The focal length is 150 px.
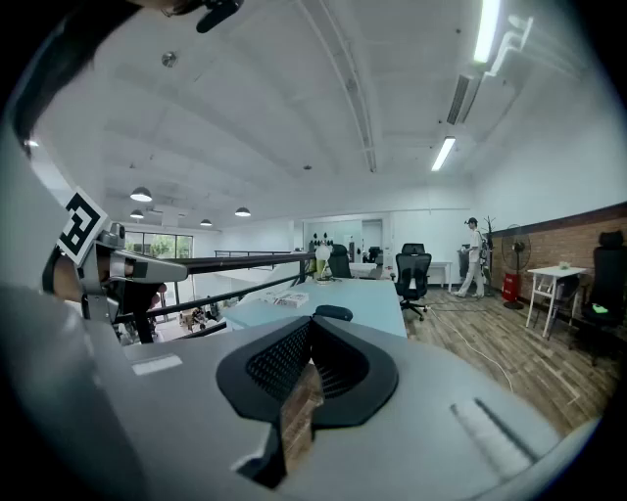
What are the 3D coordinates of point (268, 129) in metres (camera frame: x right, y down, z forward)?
(-0.945, -2.435, 2.567)

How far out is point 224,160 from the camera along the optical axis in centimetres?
337.9

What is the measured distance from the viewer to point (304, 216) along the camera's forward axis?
4.883m

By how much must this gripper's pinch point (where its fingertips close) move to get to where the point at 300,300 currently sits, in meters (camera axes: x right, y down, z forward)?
(-0.066, 0.247, 0.657)

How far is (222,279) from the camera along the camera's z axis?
6283 mm

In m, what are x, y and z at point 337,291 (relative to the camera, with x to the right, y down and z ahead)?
(0.177, 0.344, 1.070)

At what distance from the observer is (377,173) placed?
12.806 ft

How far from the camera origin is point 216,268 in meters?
0.720

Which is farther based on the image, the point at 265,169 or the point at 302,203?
the point at 302,203

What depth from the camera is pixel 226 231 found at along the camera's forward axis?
6436mm

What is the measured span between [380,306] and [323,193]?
14.386 ft

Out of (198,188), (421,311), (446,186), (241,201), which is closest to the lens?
(421,311)

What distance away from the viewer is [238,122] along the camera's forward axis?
2259mm

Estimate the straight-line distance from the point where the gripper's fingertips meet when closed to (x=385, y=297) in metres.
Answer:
0.916

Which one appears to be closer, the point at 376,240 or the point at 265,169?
the point at 265,169

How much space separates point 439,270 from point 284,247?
4936 millimetres

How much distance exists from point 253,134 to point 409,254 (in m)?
3.788

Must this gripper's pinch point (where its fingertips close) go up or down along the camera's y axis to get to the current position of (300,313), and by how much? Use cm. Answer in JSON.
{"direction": "down", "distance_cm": 27.3}

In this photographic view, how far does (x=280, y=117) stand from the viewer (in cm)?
227.5

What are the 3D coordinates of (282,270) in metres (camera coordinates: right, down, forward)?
(-0.740, 0.601, 3.424)

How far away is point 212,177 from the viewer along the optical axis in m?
3.994

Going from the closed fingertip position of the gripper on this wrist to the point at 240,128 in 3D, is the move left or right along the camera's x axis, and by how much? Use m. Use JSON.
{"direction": "left", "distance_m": 1.525}

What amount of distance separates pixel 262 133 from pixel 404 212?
4.067 meters

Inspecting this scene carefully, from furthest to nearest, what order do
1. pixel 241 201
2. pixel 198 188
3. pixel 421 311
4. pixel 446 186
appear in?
pixel 241 201 > pixel 198 188 > pixel 446 186 > pixel 421 311

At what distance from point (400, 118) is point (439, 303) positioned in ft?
11.812

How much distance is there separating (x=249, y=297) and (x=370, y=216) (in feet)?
15.366

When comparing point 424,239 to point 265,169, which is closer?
point 424,239
